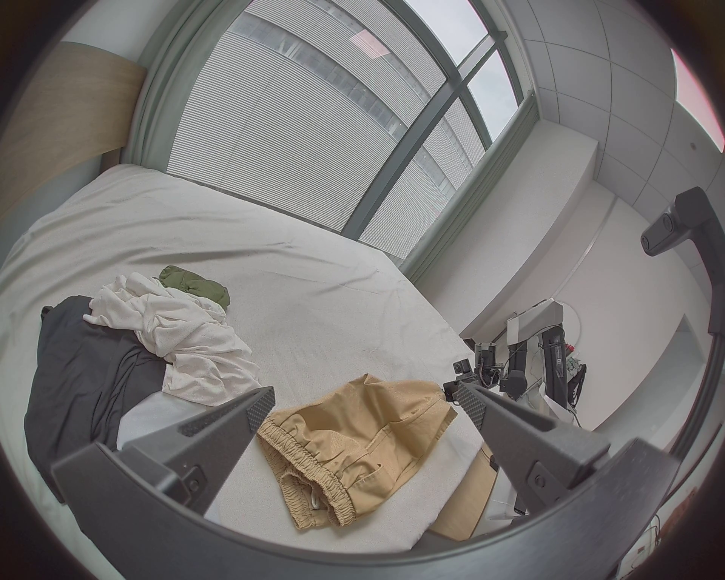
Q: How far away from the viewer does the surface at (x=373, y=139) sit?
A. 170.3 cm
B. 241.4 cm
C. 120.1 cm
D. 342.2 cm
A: C.
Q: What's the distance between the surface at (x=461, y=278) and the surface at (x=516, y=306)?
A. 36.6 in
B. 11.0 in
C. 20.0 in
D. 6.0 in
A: A.
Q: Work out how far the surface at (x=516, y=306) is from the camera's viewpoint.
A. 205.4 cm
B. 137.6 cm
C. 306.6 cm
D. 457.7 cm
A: A.
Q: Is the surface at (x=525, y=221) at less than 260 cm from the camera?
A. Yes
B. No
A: A.
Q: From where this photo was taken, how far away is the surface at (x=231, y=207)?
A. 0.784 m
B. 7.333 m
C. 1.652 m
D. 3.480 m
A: A.
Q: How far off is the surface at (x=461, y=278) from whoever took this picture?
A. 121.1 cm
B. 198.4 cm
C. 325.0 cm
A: B.
